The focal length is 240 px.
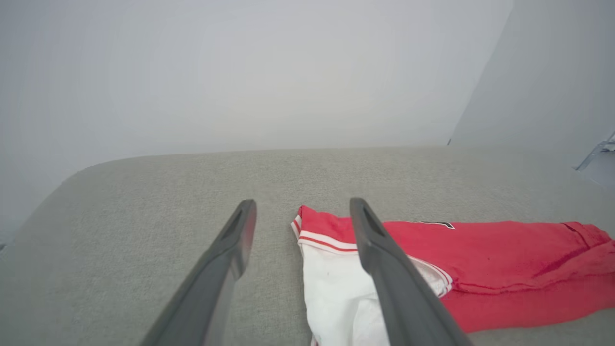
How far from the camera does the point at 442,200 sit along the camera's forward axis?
1.062ft

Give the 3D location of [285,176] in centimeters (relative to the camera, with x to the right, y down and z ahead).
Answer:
(-3.2, 1.6, 35.3)

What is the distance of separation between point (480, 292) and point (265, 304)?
0.21 meters

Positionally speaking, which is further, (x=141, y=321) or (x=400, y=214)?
(x=400, y=214)

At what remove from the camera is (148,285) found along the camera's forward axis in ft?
0.75

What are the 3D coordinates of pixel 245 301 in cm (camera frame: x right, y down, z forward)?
(-5.8, 13.0, 22.1)

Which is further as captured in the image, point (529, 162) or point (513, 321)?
point (529, 162)

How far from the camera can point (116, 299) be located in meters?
0.22

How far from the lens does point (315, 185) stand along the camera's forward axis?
13.32 inches

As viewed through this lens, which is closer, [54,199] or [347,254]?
[347,254]

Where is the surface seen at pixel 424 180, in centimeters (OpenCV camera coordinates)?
(17.9, 2.3, 35.3)

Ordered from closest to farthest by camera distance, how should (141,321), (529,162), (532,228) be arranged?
(141,321), (532,228), (529,162)

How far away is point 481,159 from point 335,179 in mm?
277

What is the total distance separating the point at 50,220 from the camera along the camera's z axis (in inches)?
11.63

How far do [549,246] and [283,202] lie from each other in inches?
12.70

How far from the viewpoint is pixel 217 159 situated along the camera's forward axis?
0.39 meters

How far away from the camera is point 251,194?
0.32 m

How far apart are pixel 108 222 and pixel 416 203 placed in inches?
15.87

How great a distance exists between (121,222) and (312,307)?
259 mm

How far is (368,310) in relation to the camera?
0.651 ft

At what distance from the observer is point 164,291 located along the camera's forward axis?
0.22 metres

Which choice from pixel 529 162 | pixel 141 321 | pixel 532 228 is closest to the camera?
pixel 141 321

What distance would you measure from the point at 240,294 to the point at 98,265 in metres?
0.16
